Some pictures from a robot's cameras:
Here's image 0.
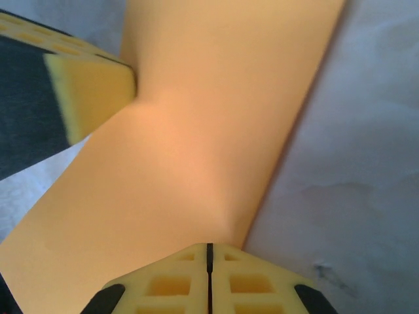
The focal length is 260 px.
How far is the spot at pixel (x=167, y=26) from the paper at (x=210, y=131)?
That's roughly 4.8 cm.
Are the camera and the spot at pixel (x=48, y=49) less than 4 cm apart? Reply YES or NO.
NO.
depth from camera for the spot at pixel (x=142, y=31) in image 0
11.5 cm from the camera.
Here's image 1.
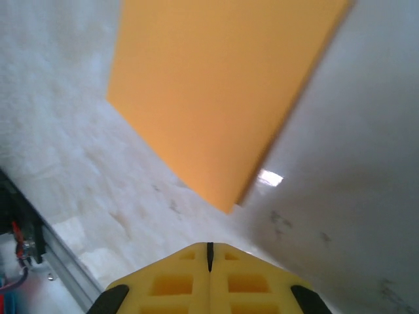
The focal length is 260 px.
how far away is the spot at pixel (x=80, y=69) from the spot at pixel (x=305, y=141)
Best guess: 14.6 cm.
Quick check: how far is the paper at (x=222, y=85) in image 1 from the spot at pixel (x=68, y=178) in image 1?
approx 17.7 cm
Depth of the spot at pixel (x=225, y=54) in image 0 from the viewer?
It's about 9.0 cm away.
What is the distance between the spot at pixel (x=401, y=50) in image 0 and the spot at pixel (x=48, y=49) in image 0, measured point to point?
About 10.6 cm, straight-line.
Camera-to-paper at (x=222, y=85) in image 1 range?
Around 9.4 cm.
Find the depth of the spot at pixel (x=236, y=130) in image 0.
9.2 cm or so.
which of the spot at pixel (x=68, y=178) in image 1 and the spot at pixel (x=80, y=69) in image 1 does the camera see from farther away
My answer is the spot at pixel (x=68, y=178) in image 1.
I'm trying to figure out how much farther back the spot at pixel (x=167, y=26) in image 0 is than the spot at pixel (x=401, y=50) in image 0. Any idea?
The spot at pixel (x=167, y=26) in image 0 is farther by 4.5 cm.
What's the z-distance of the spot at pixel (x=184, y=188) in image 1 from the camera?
I'd say 12.1 cm.
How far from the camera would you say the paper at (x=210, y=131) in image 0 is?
That's 9.9 cm.
